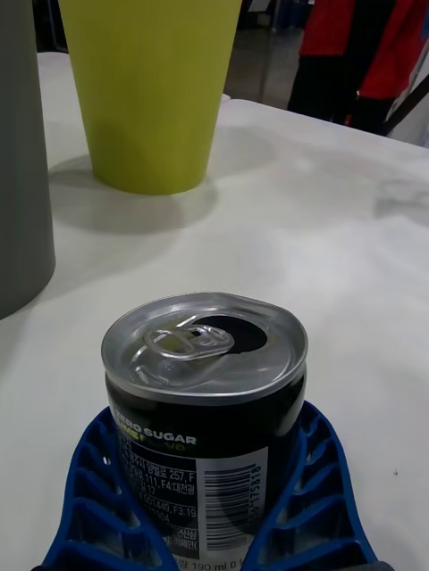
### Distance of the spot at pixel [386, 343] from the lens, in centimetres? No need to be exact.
The spot at pixel [386, 343] sits about 30 cm away.

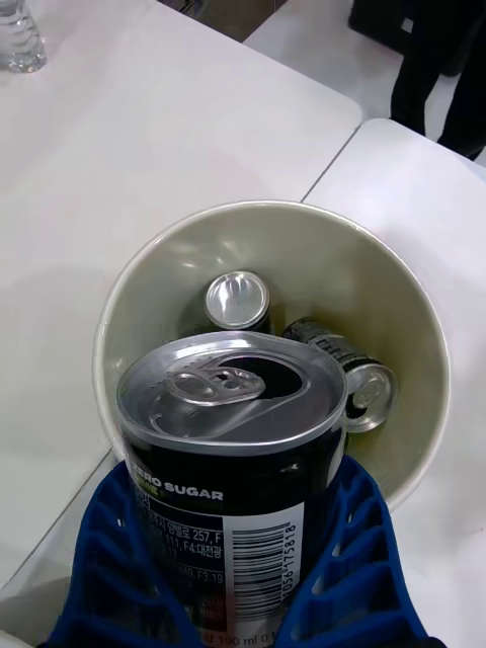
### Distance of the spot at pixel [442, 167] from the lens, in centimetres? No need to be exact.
The spot at pixel [442, 167] sits about 59 cm away.

